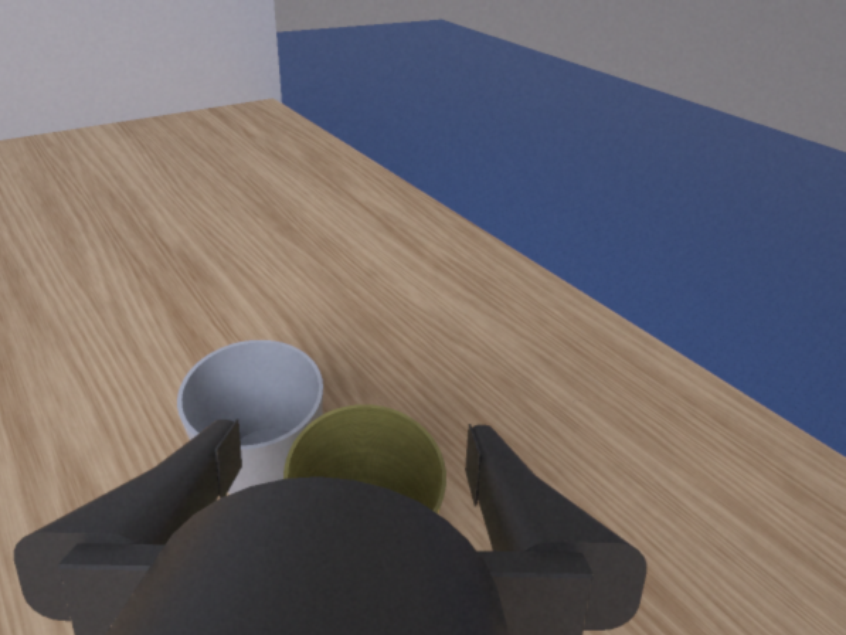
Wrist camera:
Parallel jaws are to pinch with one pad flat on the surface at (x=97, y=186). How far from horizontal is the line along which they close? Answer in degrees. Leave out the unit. 90
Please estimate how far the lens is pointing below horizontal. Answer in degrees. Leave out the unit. 41
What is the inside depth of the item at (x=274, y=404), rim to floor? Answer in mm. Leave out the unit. 58
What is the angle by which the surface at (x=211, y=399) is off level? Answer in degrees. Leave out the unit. 85
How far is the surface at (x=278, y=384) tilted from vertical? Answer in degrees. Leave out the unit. 6
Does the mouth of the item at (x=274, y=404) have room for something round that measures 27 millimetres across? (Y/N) Y
